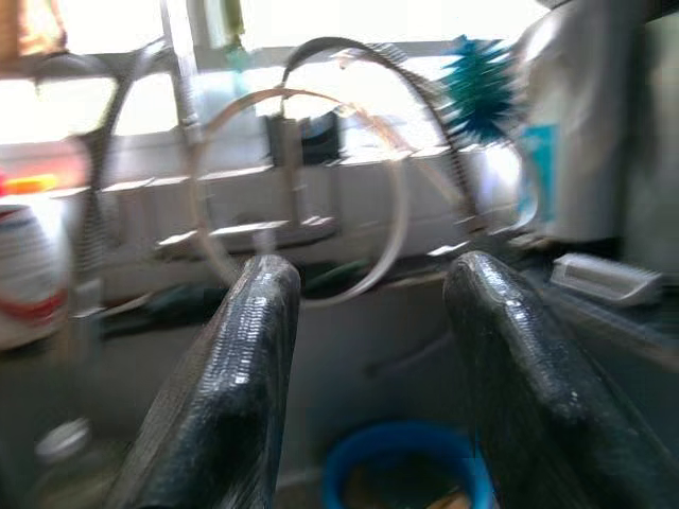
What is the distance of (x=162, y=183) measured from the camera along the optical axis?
16.60 inches

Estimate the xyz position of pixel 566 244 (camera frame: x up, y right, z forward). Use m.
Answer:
(0.007, 0.236, 0.443)

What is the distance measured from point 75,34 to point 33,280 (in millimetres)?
243

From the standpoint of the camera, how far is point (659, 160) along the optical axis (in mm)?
356

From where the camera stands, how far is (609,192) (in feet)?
1.32

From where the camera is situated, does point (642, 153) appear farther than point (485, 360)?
Yes

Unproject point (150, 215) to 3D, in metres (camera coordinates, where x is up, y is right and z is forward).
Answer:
(0.036, -0.193, 0.425)

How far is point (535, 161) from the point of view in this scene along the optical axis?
0.45m

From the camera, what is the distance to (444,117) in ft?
1.05

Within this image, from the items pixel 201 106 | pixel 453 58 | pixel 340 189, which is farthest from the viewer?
pixel 340 189

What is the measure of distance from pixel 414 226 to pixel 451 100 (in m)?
0.20

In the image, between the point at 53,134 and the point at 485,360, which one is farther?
the point at 53,134

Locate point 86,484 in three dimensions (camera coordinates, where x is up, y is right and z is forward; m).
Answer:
(-0.199, -0.218, 0.358)

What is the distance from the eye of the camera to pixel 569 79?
390 millimetres

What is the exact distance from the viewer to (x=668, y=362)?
11.02 inches

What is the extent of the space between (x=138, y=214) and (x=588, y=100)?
17.39 inches

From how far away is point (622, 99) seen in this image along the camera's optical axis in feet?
1.23

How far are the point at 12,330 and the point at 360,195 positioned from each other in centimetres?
35.7

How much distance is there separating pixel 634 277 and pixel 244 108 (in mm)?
379

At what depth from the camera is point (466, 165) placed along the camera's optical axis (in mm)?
313

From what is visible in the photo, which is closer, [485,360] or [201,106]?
[485,360]

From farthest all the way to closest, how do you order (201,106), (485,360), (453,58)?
(201,106) → (453,58) → (485,360)

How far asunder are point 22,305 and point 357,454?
1.198 ft
